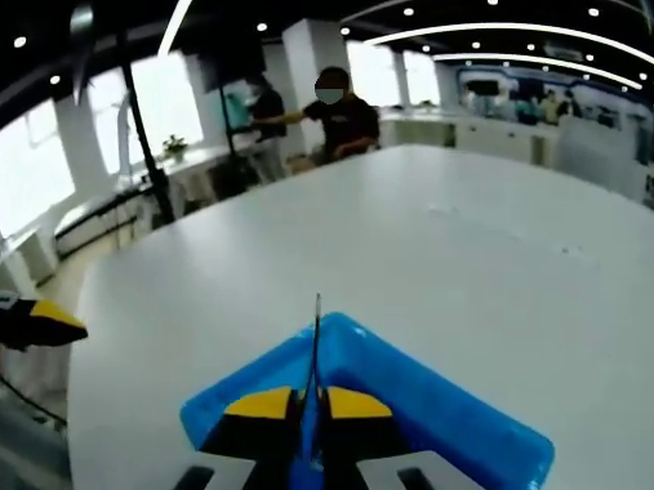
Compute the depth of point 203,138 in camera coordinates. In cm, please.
355.2 centimetres
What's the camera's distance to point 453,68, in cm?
511.9 centimetres
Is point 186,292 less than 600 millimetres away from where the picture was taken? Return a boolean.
True
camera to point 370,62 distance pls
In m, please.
4.310 metres
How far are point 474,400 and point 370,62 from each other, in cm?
555.1 centimetres
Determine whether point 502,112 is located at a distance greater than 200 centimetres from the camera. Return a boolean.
True
